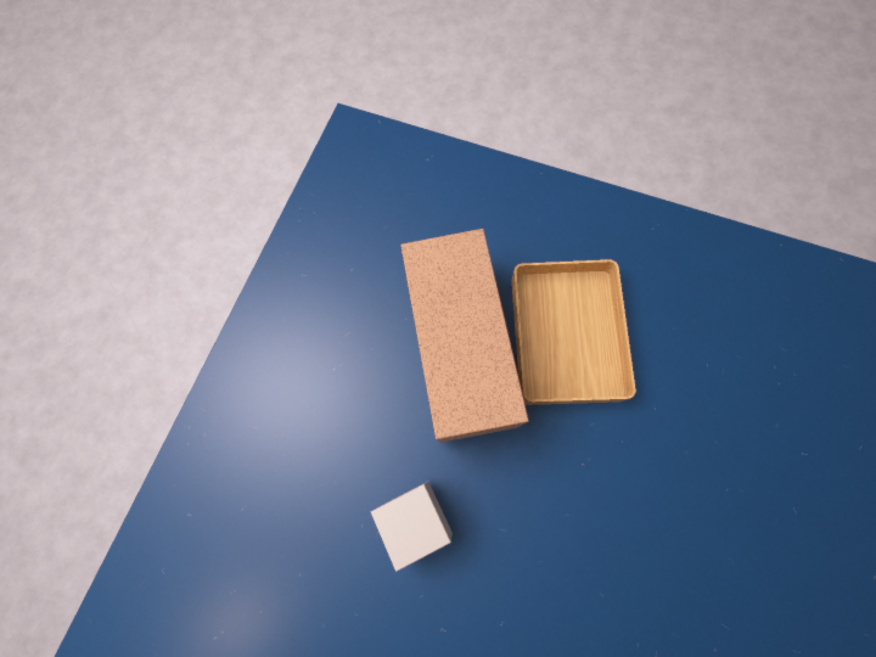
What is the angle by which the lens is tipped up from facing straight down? 16 degrees
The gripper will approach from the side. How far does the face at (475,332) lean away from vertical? 90 degrees
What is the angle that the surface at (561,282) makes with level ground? 0 degrees
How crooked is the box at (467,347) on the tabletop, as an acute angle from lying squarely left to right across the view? 79 degrees
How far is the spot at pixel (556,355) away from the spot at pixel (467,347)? 14.9 cm
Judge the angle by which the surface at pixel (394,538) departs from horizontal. 0 degrees
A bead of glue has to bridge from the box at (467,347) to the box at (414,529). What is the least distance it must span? 4.6 cm
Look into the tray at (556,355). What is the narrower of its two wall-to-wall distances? 12.0 cm
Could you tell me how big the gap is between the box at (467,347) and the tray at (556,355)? 1.2 cm
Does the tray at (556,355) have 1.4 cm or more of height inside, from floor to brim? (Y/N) Y
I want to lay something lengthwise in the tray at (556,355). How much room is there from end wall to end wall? 16.3 cm
